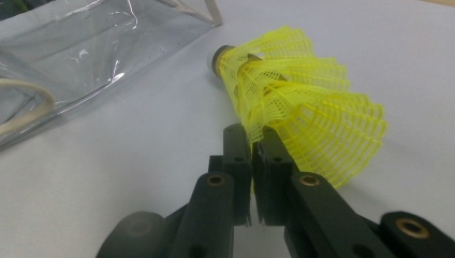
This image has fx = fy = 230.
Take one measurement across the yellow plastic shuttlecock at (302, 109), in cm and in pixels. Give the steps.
Actual span ≈ 12.2 cm
Endpoints: (227, 46), (367, 163)
Apparent span = sqrt((367 - 227)^2 + (163 - 46)^2) = 182 px
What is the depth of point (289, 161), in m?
0.07
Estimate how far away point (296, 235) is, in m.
0.07
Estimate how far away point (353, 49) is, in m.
0.20
